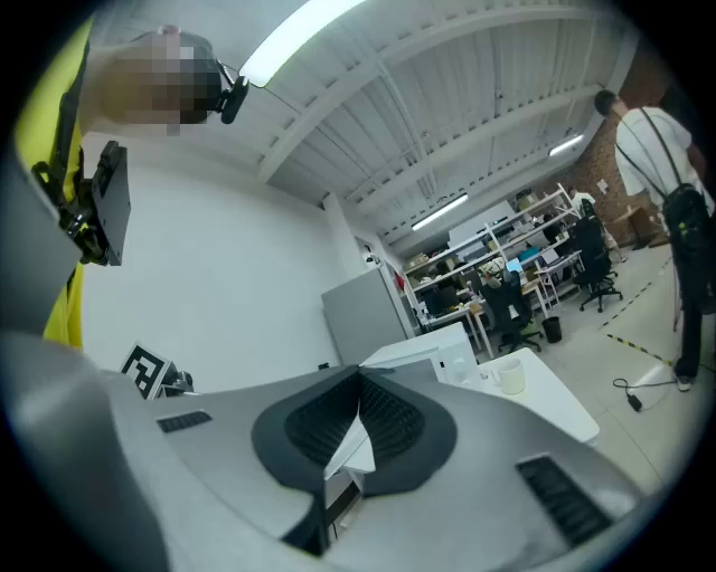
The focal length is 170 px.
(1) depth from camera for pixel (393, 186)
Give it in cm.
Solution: 223.5 cm
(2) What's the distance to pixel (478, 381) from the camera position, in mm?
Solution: 424 mm
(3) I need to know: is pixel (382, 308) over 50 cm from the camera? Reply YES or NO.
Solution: YES
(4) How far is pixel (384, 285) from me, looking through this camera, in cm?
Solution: 106.2 cm
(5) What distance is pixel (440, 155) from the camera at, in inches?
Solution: 72.2 in
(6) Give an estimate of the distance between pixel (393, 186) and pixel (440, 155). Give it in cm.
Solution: 78.5 cm
